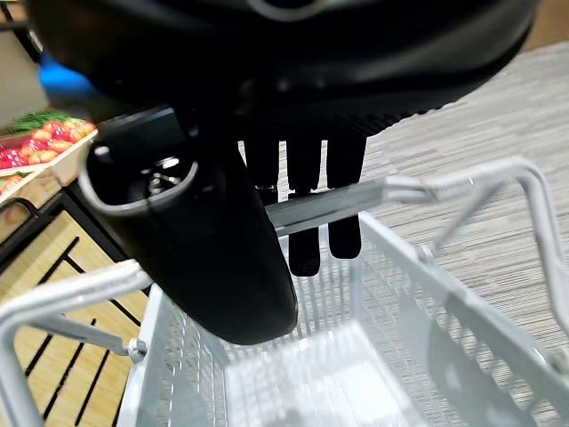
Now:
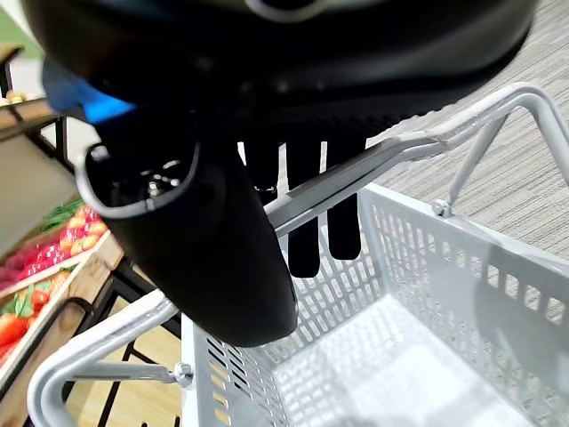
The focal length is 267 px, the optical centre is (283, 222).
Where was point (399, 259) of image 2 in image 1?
hidden
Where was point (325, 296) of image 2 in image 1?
hidden
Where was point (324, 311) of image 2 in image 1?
hidden
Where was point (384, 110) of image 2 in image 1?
on the gripper
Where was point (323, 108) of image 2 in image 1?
on the gripper
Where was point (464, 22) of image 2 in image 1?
on the gripper
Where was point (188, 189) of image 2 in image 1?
on the gripper
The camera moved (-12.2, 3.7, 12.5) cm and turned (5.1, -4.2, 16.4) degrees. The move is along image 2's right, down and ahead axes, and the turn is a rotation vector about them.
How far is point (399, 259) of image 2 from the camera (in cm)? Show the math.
Same point in image 1: hidden, so can't triangulate
Estimated depth ≈ 30.5 cm
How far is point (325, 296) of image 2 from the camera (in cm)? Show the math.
Same point in image 1: hidden, so can't triangulate
Estimated depth ≈ 36.4 cm
